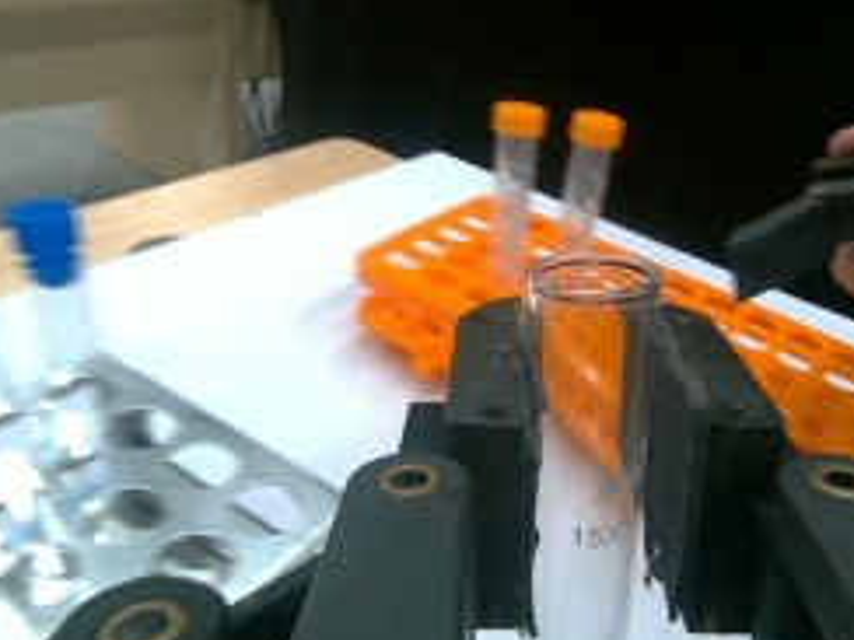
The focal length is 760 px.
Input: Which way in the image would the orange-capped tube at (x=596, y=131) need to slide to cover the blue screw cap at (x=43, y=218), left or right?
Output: left
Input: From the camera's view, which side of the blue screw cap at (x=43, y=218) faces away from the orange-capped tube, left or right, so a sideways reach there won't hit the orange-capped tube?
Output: left
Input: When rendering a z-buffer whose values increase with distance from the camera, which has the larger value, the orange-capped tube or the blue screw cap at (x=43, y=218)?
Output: the orange-capped tube
